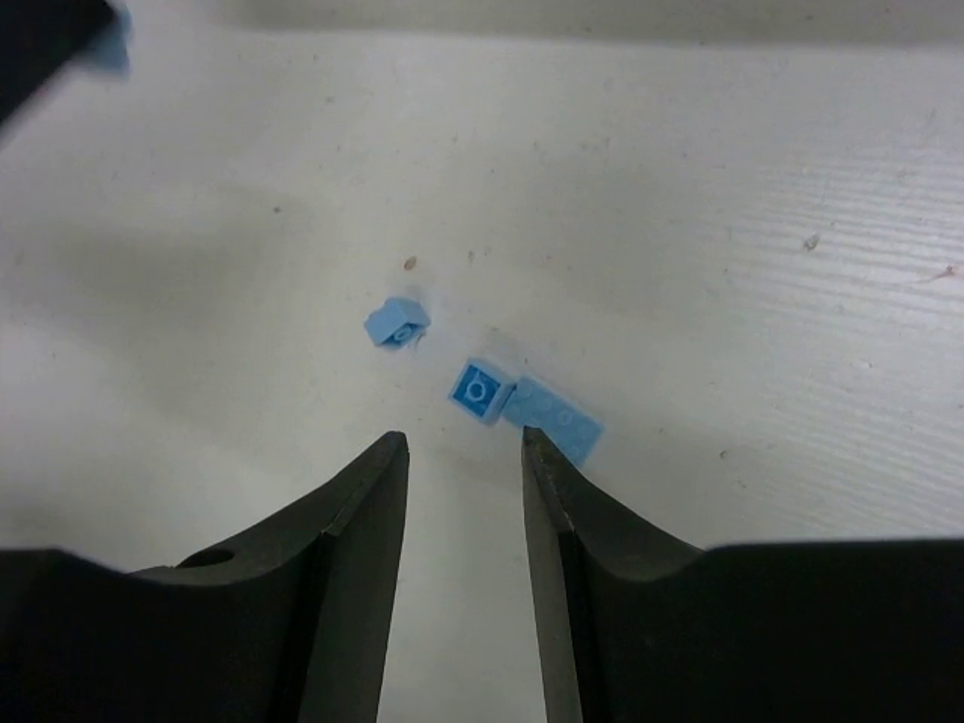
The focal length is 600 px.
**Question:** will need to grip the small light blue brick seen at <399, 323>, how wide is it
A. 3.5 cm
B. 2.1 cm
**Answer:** B

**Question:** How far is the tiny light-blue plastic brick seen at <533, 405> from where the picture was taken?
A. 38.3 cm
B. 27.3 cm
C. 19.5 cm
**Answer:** C

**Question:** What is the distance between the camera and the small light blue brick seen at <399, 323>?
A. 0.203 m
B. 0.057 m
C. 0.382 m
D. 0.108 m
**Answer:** A

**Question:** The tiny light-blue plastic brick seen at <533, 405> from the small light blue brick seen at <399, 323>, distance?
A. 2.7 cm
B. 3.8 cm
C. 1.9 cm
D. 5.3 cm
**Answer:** D

